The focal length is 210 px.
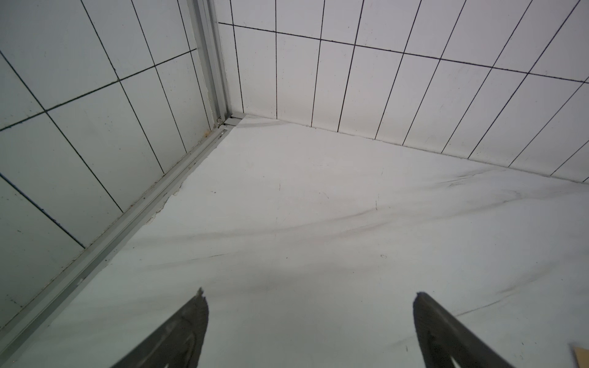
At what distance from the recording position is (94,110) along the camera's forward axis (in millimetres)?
270

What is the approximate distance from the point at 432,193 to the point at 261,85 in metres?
0.419

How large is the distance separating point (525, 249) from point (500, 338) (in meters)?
0.146

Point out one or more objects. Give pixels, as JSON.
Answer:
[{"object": "envelope", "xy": [582, 359]}]

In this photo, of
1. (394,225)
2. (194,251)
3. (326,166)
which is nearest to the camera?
(194,251)

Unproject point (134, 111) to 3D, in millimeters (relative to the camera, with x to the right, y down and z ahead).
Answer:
(-260, -106, 323)

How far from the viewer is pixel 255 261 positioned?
24.8cm

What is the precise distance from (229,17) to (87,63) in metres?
0.267

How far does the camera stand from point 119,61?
29.0 centimetres

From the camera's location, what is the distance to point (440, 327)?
0.241 ft

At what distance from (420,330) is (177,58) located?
1.617ft

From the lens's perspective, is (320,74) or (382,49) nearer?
(382,49)

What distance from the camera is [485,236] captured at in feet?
0.998

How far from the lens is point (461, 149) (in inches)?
18.59

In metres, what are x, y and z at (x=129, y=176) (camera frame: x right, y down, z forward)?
(-0.275, -0.010, 0.334)

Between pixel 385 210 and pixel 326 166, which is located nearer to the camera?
pixel 385 210

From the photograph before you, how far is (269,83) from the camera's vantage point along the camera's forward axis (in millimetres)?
480

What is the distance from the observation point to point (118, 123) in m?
0.303
